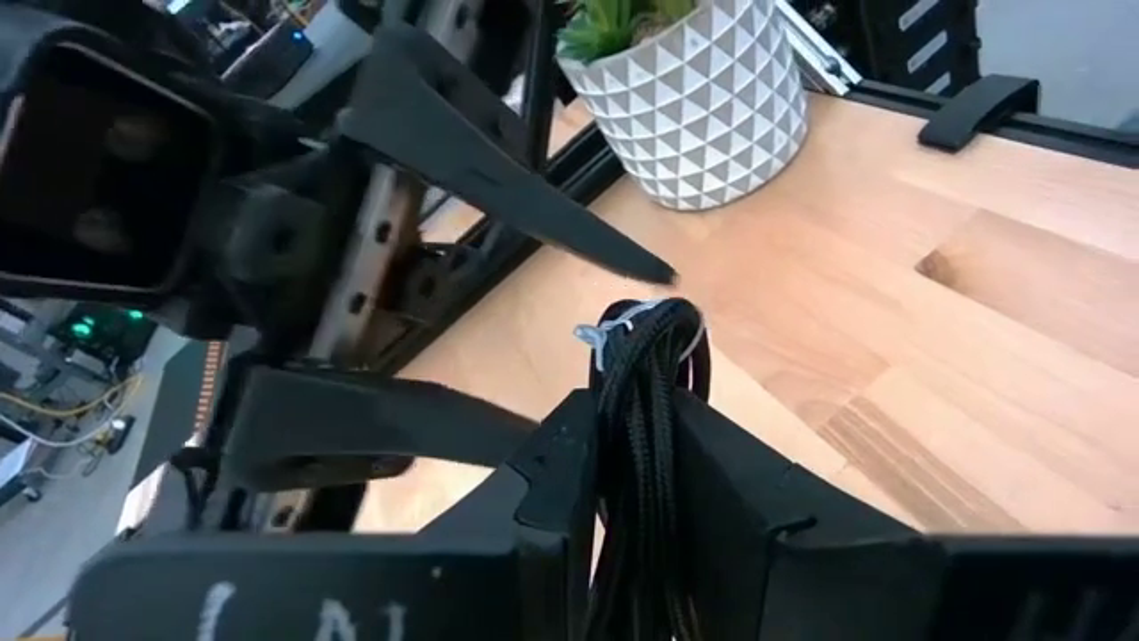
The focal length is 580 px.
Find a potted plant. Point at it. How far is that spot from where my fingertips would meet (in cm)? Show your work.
Where the fingertips would meet: at (627, 427), depth ≈ 11.0 cm
Potted plant: at (678, 64), depth ≈ 32.5 cm
Forward = object depth − fingertip depth = 32.5 − 11.0 = 21.5 cm
Right of the fingertips ≈ 4.9 cm
Down from the fingertips ≈ -16.7 cm
Distance = √(forward² + right² + down²) = √(21.5² + 4.9² + (-16.7)²) = 27.7 cm
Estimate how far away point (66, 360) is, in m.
3.928
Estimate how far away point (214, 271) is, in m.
0.128
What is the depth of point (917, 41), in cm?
53.5
